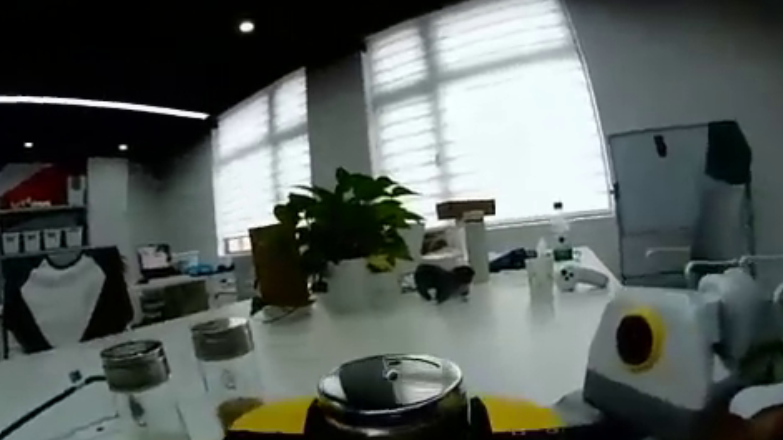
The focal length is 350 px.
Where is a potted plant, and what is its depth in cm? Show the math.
Location: (346, 228)
Edges: (303, 262), (406, 209)
Apparent size = sqrt((406 - 303)^2 + (262 - 209)^2) = 116 px
Physical size ≈ 29.9 cm
Depth = focal length * physical size / apparent size = 350 * 29.9 / 116 = 90.2 cm
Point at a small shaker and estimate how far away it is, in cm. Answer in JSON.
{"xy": [225, 347], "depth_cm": 25.0}
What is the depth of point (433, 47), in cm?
241.0
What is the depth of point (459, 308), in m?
0.76
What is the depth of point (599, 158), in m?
1.95
